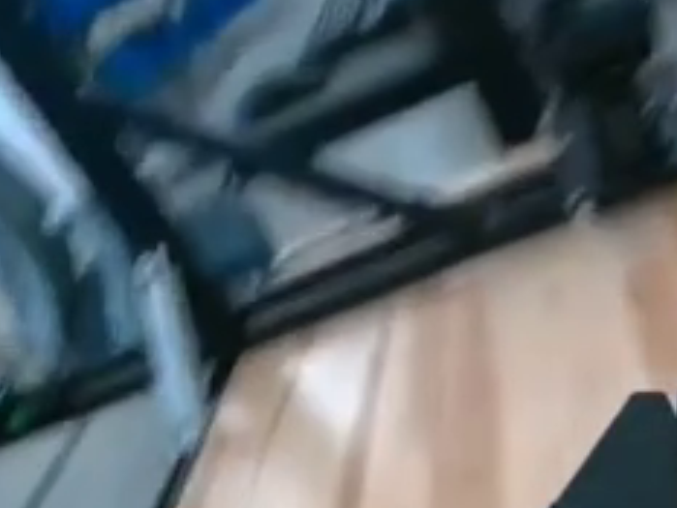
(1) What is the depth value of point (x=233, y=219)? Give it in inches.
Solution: 36.2
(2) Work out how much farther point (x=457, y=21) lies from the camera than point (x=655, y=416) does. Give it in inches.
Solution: 46.9
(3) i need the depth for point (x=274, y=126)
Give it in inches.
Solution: 55.0
